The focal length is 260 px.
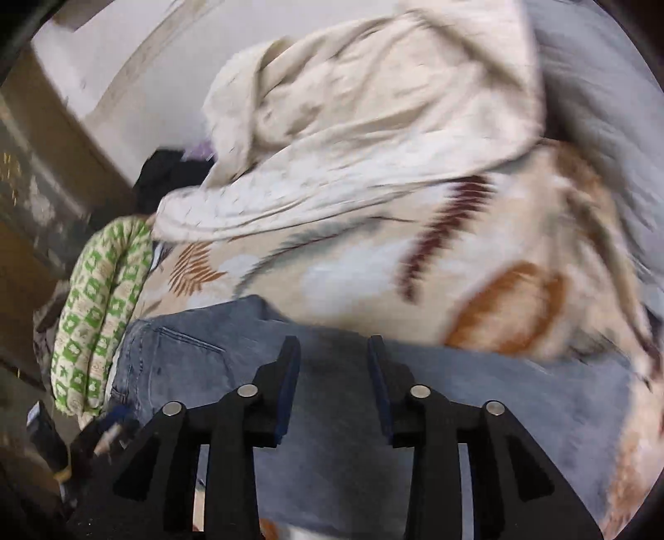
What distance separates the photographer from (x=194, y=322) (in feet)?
0.88

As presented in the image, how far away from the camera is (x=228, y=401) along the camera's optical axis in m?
0.07

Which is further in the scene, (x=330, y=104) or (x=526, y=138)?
(x=330, y=104)

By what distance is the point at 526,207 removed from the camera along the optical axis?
25.0cm

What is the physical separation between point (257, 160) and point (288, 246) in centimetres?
22.6

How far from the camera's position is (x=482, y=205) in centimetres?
28.1

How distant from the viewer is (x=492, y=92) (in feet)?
0.82

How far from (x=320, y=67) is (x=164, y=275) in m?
0.50

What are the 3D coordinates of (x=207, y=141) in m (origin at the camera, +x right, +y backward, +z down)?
(-0.320, -0.541, -0.354)

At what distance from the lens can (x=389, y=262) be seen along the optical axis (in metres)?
0.29

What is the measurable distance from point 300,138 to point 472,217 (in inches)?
12.64

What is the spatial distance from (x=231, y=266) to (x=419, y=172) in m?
0.31

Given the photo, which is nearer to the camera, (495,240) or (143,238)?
(495,240)

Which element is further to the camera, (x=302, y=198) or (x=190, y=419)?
(x=302, y=198)

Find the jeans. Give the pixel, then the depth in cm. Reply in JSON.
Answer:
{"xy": [187, 353], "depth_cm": 24.4}

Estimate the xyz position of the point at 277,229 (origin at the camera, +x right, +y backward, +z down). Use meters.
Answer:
(-0.083, -0.391, -0.074)

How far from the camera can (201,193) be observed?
18.31 inches

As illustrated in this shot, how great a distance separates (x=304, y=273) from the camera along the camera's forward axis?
1.058 ft
